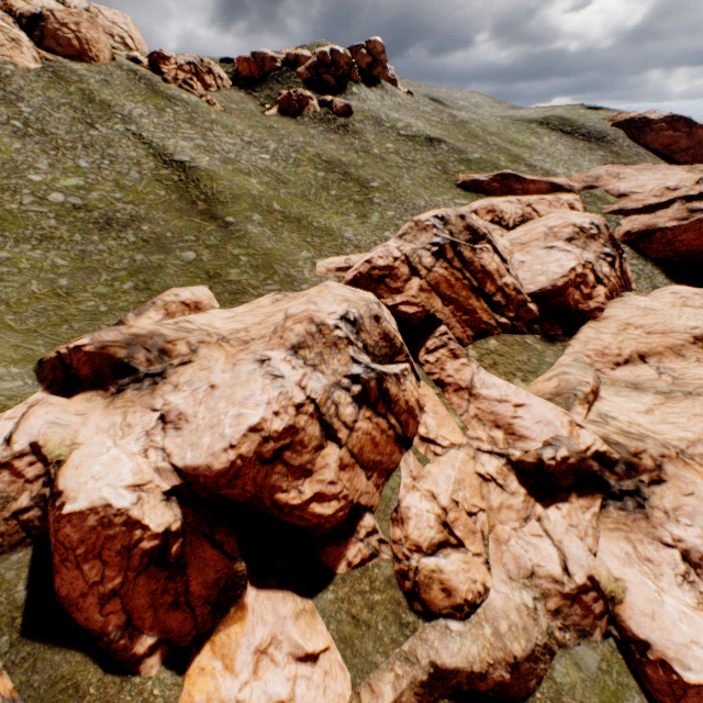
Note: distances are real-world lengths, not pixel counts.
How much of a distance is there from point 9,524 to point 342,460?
14222 millimetres

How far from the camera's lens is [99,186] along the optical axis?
111 feet

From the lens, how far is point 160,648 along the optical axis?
13.8m

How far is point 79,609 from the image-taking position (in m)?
13.7

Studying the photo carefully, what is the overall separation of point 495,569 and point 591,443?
9.23m

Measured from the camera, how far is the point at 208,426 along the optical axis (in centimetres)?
1650

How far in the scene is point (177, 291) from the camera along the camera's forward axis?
25516 millimetres

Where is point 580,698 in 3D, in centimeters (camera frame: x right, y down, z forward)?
(959, 1450, 1471)

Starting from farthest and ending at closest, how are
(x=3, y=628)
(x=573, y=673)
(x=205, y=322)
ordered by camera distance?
(x=205, y=322), (x=573, y=673), (x=3, y=628)

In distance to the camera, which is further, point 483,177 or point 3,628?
point 483,177

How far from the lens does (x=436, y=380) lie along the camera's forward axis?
84.4 feet

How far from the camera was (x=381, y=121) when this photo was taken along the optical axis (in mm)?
60219

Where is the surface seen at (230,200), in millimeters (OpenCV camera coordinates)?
(-12528, -15590, 36281)

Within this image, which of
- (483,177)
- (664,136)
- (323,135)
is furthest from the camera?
(664,136)

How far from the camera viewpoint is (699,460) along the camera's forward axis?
20.2 metres

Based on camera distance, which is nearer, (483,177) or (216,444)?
(216,444)

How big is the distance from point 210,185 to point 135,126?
46.8 feet

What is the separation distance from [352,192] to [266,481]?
127ft

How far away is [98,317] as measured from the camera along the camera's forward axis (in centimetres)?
2458

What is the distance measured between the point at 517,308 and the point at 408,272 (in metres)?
10.3

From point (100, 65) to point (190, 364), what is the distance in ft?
182

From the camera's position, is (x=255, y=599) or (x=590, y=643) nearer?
(x=255, y=599)

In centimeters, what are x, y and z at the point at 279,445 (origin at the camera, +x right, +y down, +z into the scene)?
(-322, 420, 1571)
